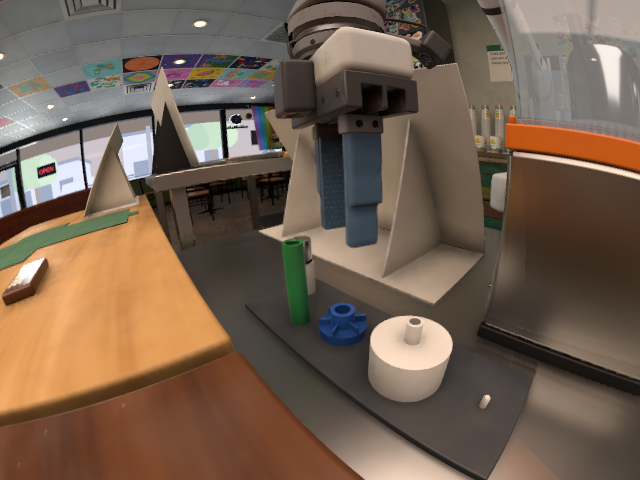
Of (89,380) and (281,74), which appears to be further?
(281,74)

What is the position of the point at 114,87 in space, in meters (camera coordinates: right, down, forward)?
(-3.575, -2.653, 3.009)

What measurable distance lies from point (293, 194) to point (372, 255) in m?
0.208

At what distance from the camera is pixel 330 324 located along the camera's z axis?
227 millimetres

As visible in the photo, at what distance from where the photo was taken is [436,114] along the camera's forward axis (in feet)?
0.895

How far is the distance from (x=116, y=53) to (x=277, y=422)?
4.018 meters

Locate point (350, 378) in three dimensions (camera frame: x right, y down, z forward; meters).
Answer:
(0.023, 0.103, 0.175)

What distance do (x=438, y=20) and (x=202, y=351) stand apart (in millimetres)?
2666

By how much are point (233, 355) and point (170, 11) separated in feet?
10.309

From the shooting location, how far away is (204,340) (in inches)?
4.63

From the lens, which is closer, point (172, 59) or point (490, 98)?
point (490, 98)

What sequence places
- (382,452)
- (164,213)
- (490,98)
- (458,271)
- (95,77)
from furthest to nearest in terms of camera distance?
(95,77) → (490,98) → (164,213) → (458,271) → (382,452)

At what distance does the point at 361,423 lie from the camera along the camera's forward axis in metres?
0.143

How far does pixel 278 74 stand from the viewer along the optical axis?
0.143 meters

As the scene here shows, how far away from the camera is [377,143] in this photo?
0.149 metres

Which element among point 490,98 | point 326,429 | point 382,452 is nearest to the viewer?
point 382,452

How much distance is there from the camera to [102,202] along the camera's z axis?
0.641 m

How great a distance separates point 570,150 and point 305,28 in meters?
0.197

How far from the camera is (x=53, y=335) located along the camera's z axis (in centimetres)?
10.1

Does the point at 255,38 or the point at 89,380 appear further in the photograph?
the point at 255,38

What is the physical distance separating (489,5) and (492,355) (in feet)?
1.789

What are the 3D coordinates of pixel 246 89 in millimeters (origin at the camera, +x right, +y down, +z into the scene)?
(-1734, -3550, 5316)

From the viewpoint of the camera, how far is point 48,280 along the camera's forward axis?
177mm
